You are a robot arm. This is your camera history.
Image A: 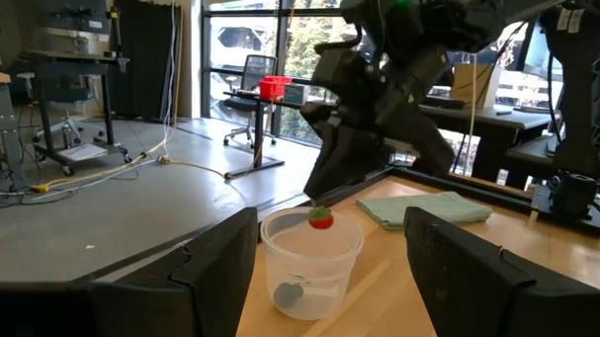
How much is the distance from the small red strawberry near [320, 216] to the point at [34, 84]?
3.45 metres
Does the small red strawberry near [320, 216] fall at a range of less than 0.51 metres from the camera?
yes
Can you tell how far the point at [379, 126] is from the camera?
0.30 metres
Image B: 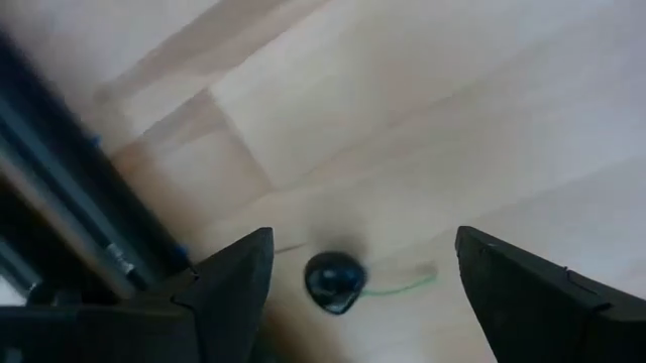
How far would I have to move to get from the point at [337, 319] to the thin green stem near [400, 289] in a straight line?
0.03 metres
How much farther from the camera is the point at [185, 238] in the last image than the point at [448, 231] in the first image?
0.06 metres
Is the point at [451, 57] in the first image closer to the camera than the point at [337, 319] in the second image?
no
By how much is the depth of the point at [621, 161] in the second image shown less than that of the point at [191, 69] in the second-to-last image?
4.52 metres
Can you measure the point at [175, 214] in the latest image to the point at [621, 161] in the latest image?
0.17 metres
